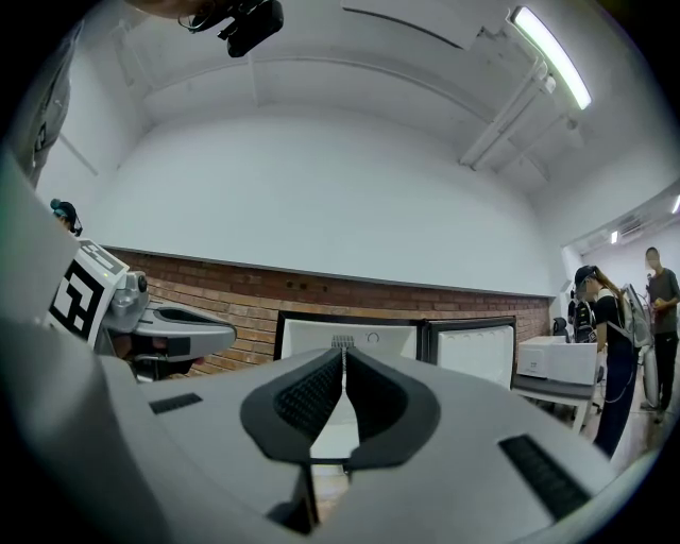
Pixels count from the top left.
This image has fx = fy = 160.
Q1. From the camera, how far is the point at 396,257? Reply in plain English.
A1. It's about 835 millimetres away.

Q2. What's the range from the camera to the point at 395,140? Reply in plain English.
A2. 1129 millimetres, roughly.

Q3. Find the depth of the point at 375,142. Reply in plain English.
A3. Somewhere near 1069 millimetres.

Q4. Depth ordering question: the point at 432,354 in front of the point at 206,189 relative to the camera? True or false?
A4. true

Q5. The point at 278,232 is how far from the camera? Reply in plain English.
A5. Approximately 757 millimetres.

Q6. What distance separates the point at 375,142 from the point at 396,257? Reply in plain English.
A6. Straight line: 982 millimetres.

